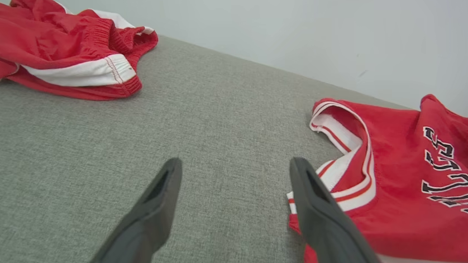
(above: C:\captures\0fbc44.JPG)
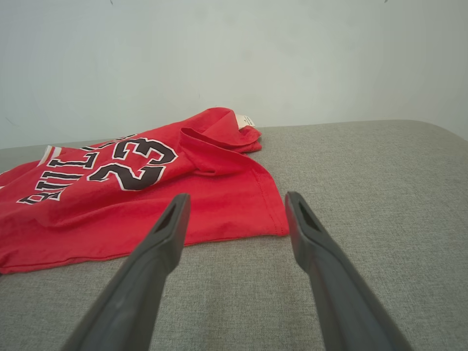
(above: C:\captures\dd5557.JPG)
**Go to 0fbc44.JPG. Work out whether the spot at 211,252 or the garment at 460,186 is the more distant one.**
garment at 460,186

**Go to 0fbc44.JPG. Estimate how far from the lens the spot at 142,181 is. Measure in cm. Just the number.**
18.0

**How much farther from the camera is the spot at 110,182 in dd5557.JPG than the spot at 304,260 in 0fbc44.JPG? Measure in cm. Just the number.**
9.4

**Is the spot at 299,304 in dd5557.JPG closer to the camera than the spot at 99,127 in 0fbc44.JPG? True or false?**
True

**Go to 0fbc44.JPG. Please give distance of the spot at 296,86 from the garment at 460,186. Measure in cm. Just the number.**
21.6

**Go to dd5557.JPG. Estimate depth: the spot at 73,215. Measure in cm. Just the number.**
23.0

